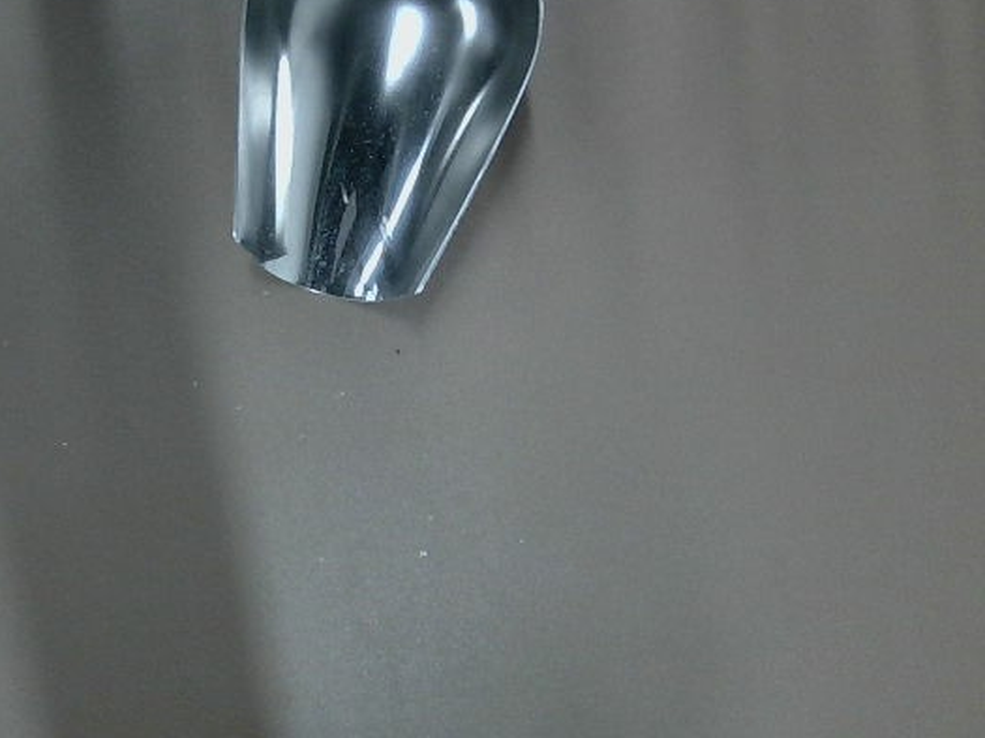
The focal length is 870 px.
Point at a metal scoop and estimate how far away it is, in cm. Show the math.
Location: (385, 100)
Edge pixels: (241, 62), (529, 74)
Apparent span = √((529 - 241)² + (74 - 62)²) = 288 px
True span ≈ 9.7 cm
Distance = focal length · true span / apparent span = 870 · 9.7 / 288 = 29.3 cm
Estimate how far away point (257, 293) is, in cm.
32.5
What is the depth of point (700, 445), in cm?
33.5
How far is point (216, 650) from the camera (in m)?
0.334
